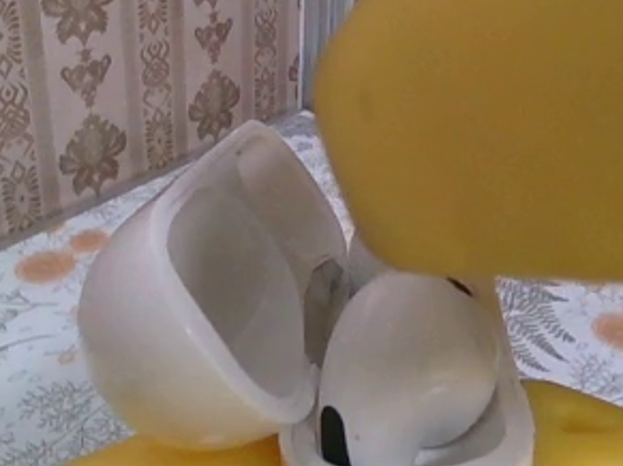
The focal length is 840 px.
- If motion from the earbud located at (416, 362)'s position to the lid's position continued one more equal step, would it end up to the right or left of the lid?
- Left
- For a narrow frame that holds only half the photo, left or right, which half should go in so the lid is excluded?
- Right
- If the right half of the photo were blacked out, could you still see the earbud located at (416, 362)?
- No
